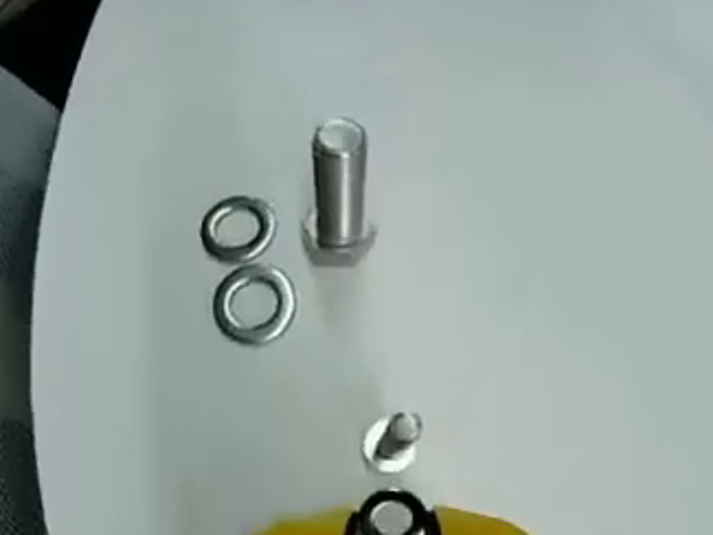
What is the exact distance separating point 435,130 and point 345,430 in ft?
0.56

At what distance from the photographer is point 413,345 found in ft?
0.65

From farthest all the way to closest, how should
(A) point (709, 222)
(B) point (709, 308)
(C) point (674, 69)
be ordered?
(C) point (674, 69) → (A) point (709, 222) → (B) point (709, 308)

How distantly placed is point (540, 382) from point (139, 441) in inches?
6.99

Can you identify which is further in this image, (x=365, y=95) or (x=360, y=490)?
(x=365, y=95)

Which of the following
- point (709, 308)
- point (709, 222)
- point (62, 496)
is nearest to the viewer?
point (62, 496)

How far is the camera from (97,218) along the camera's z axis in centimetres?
22.3

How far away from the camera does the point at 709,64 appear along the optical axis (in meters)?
0.34

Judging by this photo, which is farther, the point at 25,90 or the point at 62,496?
the point at 25,90

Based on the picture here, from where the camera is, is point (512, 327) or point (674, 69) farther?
point (674, 69)

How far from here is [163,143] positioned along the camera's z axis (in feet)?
0.81

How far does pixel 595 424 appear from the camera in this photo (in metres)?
0.18

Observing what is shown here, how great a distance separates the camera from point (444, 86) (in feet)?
0.90

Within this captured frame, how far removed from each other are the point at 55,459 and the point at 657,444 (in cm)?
28.2

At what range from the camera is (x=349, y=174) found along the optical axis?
165 mm

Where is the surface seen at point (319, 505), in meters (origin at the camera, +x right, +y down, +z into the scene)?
(-0.015, 0.093, 0.164)

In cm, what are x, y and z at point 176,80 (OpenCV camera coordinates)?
(-11.9, -12.6, 27.5)

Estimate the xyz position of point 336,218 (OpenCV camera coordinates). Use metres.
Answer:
(-0.008, -0.020, 0.188)

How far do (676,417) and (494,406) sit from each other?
10.2 centimetres

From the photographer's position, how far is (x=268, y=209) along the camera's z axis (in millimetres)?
226

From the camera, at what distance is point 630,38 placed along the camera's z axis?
1.103ft

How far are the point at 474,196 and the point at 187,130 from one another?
16.7 centimetres

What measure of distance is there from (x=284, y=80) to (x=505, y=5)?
0.21 m
